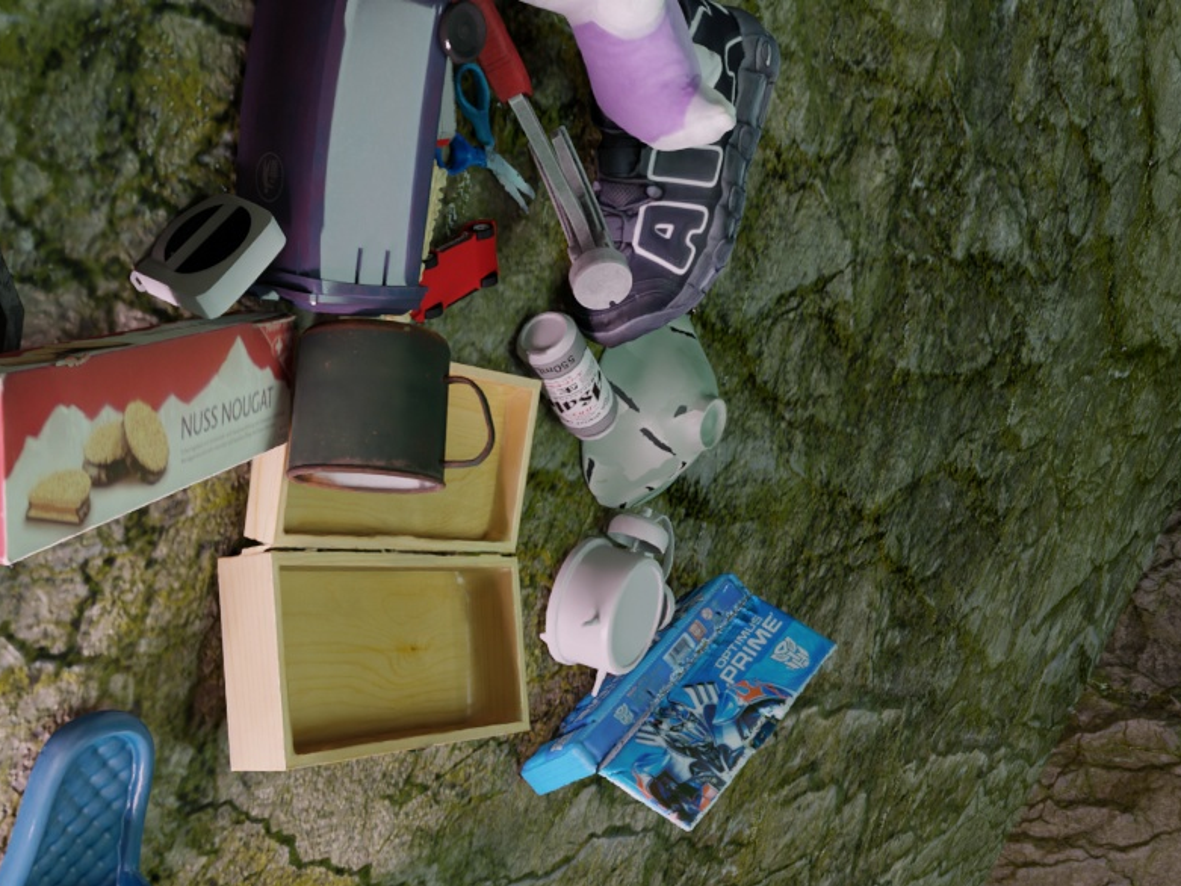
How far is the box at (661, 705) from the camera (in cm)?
113.0
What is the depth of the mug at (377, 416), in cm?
73.5
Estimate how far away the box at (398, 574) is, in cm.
86.9
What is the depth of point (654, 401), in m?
1.058
